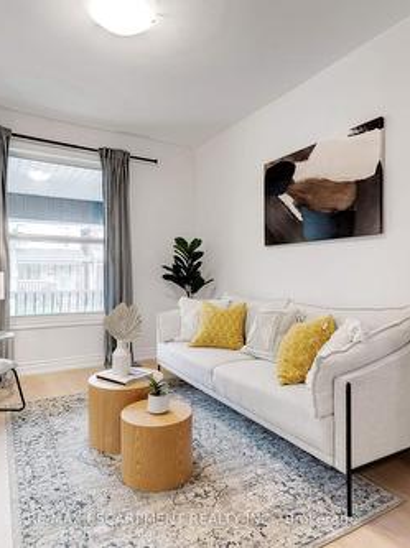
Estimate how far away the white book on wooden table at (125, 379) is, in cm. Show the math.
Opposite edges: (95, 375), (153, 371)
Physical size ≈ 38.3 cm
Apparent size = √((153 - 95)² + (375 - 371)²) = 58 px
Focal length ≈ 370 px
Depth = focal length × physical size / apparent size = 370 × 38.3 / 58 = 244.3 cm
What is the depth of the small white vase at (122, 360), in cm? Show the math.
Opposite edges: (121, 340), (121, 376)
Physical size ≈ 23.5 cm
Apparent size = 376 - 340 = 36 px
Depth = focal length × physical size / apparent size = 370 × 23.5 / 36 = 241.5 cm
